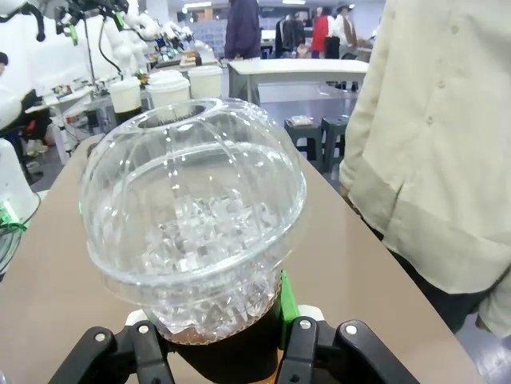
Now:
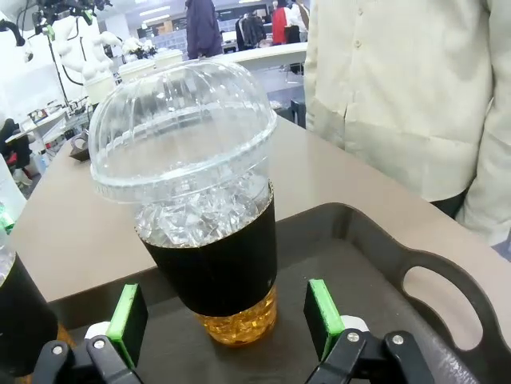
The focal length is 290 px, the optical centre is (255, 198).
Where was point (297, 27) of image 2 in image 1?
[338, 39]
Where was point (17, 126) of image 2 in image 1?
[39, 98]
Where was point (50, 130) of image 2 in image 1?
[73, 105]
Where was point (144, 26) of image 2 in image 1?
[185, 11]
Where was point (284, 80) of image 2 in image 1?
[316, 90]
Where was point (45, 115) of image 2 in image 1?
[70, 92]
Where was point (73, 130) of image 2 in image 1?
[95, 112]
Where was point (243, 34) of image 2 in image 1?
[282, 35]
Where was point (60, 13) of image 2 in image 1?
[87, 11]
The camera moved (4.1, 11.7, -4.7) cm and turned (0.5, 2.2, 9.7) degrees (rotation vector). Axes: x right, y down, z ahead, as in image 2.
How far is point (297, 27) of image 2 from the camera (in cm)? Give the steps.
Match in image 1: (338, 39)
Lens distortion: too large to triangulate
Estimated depth ≈ 462.6 cm
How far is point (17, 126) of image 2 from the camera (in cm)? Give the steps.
Match in image 1: (39, 98)
Lens distortion: too large to triangulate
Estimated depth ≈ 181.4 cm
